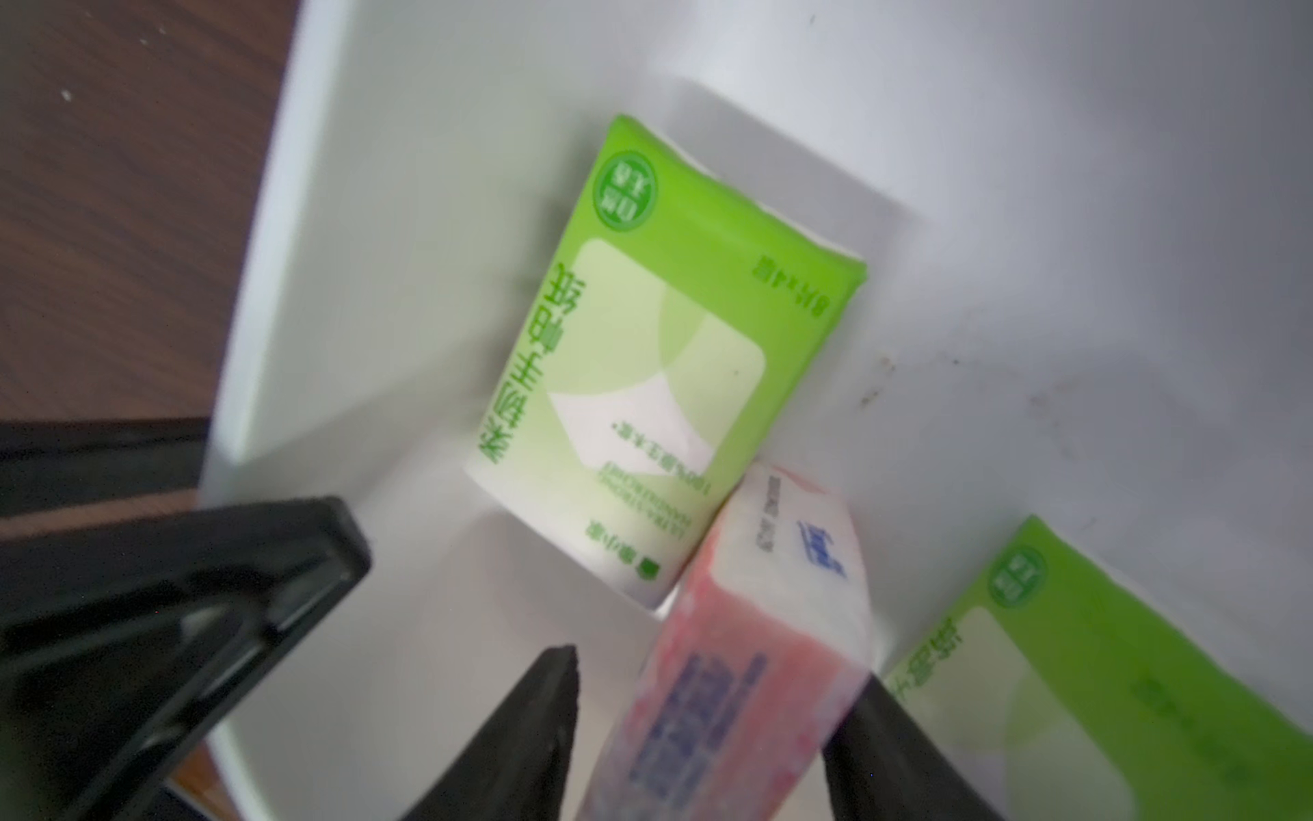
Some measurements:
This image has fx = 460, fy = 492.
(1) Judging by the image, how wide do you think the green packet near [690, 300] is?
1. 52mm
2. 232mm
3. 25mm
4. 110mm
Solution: 1
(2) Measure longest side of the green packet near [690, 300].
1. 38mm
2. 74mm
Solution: 2
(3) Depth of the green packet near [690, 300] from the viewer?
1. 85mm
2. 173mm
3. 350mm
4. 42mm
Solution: 1
